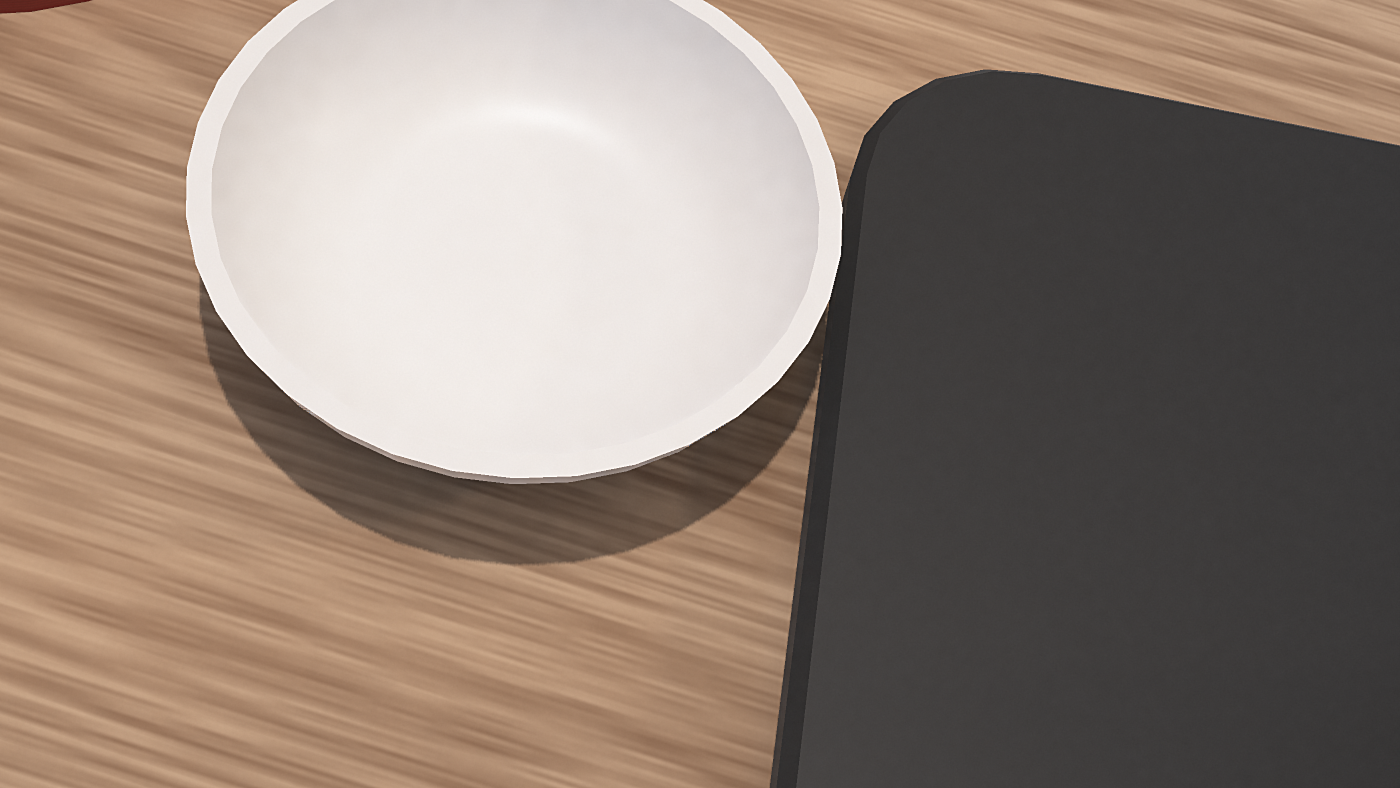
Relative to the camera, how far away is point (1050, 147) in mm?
277

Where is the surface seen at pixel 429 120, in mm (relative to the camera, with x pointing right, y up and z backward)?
(-37, 38, -270)

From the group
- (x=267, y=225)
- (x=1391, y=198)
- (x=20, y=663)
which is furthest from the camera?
(x=1391, y=198)

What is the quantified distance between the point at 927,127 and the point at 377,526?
0.095m

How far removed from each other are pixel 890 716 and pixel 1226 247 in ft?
0.287

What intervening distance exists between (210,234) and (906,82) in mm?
108

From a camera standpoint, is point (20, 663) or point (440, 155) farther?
point (440, 155)

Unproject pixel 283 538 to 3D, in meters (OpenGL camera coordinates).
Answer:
(-0.051, -0.018, -0.242)

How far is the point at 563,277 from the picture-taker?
262 millimetres

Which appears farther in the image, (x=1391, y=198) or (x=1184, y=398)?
(x=1391, y=198)

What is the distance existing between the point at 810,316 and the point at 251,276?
0.228 feet

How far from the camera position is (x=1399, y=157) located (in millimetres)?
285

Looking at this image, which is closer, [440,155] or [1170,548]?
[1170,548]

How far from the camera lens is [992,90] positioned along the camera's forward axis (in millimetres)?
281

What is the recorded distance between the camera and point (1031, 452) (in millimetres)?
251

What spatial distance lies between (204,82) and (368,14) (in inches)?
1.11

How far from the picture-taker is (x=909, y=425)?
0.822ft

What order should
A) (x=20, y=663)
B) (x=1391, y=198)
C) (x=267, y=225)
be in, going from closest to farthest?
(x=20, y=663), (x=267, y=225), (x=1391, y=198)

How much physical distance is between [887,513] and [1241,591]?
0.045 m

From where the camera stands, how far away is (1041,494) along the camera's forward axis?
0.248 m

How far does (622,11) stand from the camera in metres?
0.270

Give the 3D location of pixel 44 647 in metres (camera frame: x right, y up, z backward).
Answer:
(-0.077, -0.030, -0.231)

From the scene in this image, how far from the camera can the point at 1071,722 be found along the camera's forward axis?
233 millimetres
